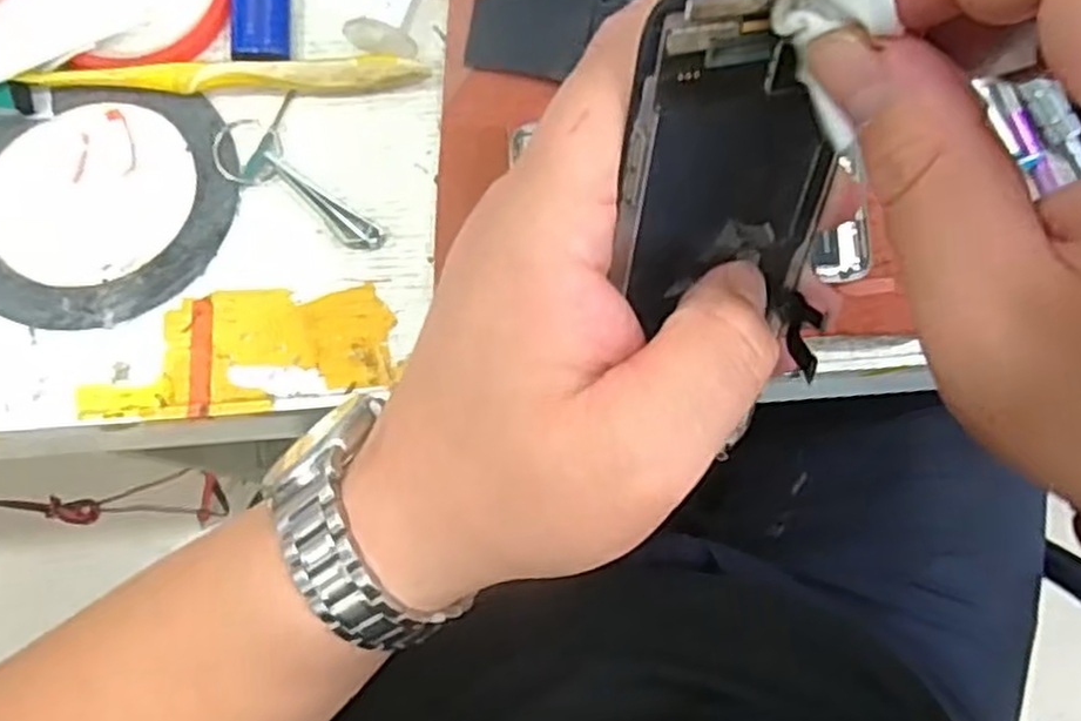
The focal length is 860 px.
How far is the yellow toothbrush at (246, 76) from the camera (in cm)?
35.5
